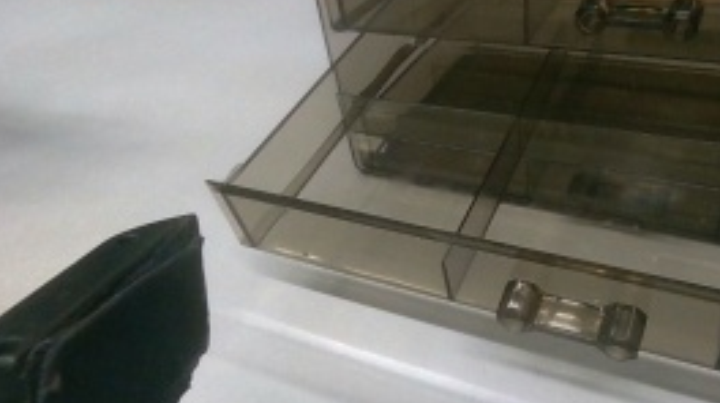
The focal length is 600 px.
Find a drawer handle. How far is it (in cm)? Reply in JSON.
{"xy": [606, 325], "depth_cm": 14.0}
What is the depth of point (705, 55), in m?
0.18
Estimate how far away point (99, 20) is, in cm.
48.1
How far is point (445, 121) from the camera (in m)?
0.24
